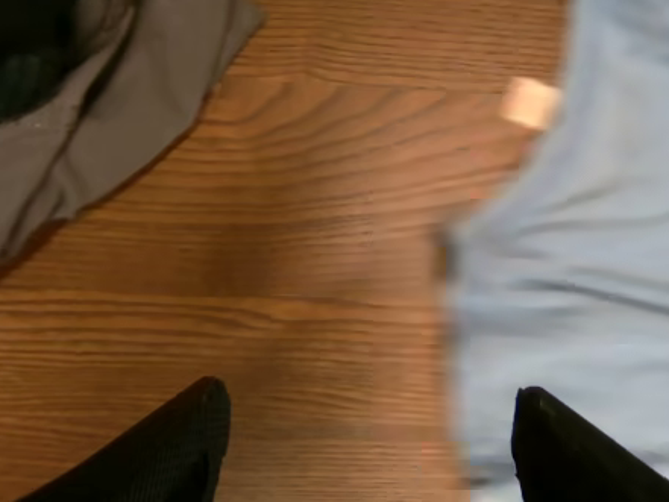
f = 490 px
Quick sanity check: is the small white tag at (533, 102) closer than 10 cm to the end effector tips? (yes/no)
Answer: No.
